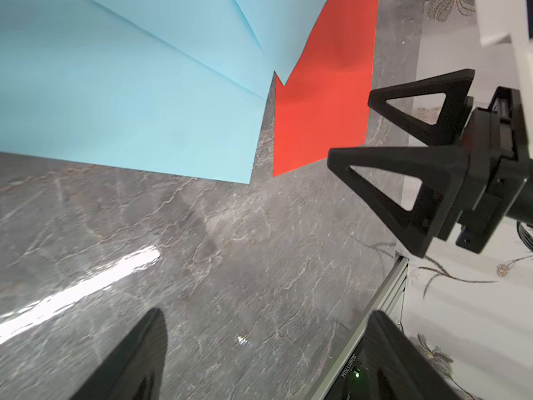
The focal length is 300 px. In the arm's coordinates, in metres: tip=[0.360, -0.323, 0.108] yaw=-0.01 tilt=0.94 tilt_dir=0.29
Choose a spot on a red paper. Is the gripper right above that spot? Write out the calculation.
Red paper: at (322, 111)
Where the gripper would land: (111, 236)
Error right in the picture: about 0.208 m
Error up in the picture: about 0.043 m
Picture right, in the arm's axes = (cos(yaw), sin(yaw)) = (cos(-0.01), sin(-0.01)) = (1.000, -0.010)
Picture up, in the arm's axes = (-sin(yaw), cos(yaw)) = (0.010, 1.000)
Move = error right * picture right + error up * picture up = 0.208 * (1.000, -0.010) + 0.043 * (0.010, 1.000) = (0.208, 0.041) m
New position = tip + move = (0.360, -0.323) + (0.208, 0.041) = (0.568, -0.282) m
Distance to move = sqrt(0.208^2 + 0.041^2) = 0.212 m
Lined up (within 0.02 m)? 0.212 >= 0.02, so no
